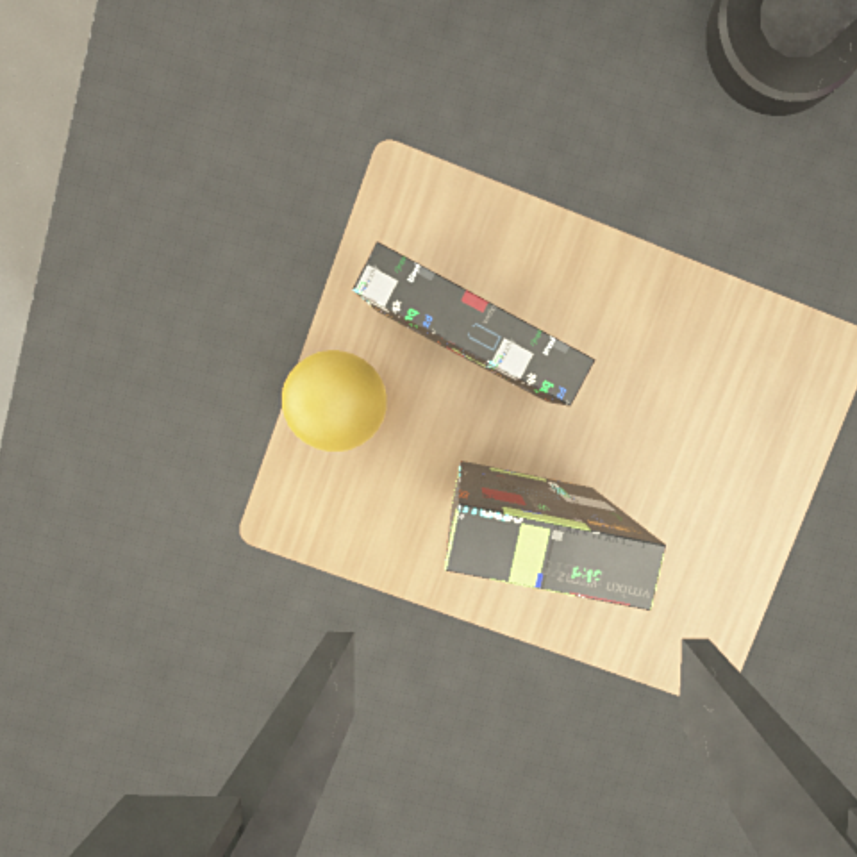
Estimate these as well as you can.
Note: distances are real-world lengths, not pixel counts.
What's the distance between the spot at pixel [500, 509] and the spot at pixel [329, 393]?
12.0 centimeters.
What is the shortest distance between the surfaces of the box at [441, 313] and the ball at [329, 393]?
2.8 centimeters.
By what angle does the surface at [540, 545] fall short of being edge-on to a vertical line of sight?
90°.
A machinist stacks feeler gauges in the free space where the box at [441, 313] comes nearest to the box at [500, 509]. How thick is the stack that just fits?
4.6 centimeters.
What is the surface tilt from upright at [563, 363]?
90°.
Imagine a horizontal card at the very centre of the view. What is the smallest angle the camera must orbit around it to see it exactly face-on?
5°.
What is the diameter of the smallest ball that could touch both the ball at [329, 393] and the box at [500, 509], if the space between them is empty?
5.1 centimeters.
